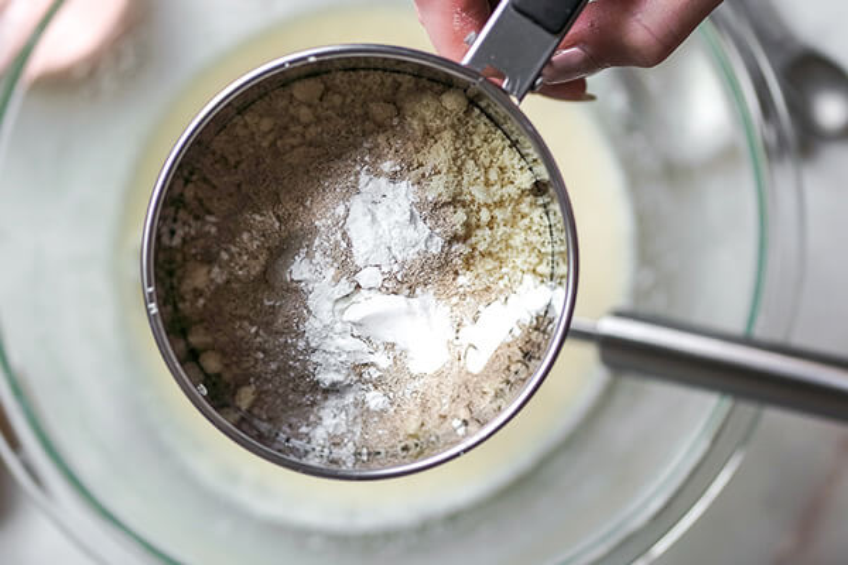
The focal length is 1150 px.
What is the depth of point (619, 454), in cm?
31.9
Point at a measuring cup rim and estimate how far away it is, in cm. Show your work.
Pixel: (310, 61)
Endpoints: (267, 459), (437, 57)
Span in pixels = sqrt((437 - 267)^2 + (459 - 57)^2) = 436 px
True span: about 8.6 cm
Distance = focal length * true span / span in pixels = 1150 * 8.6 / 436 = 22.7 cm
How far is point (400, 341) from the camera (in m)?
0.23
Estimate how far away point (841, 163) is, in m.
0.33
